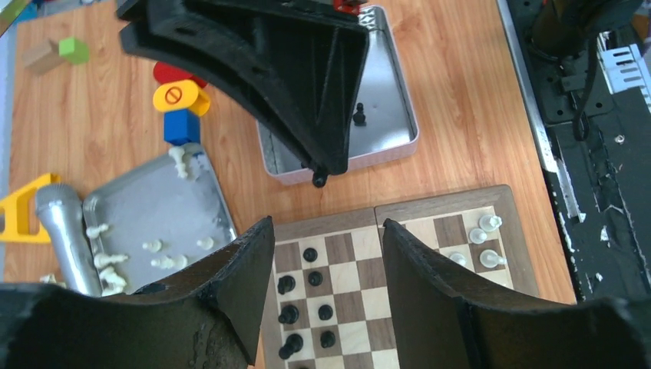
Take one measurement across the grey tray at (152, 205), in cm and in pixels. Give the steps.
Real span ≈ 18.7 cm
Opposite edges: (93, 251), (219, 188)
Span in pixels = √((219 - 93)² + (251 - 188)²) = 141 px
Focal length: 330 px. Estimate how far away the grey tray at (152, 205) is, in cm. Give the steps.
Depth = focal length · real span / span in pixels = 330 · 18.7 / 141 = 43.8 cm
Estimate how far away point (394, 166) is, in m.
0.392
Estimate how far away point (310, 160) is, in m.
0.198
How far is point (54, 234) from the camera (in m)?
0.404
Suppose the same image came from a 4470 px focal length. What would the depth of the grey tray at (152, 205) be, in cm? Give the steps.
Depth = focal length · real span / span in pixels = 4470 · 18.7 / 141 = 592.8 cm
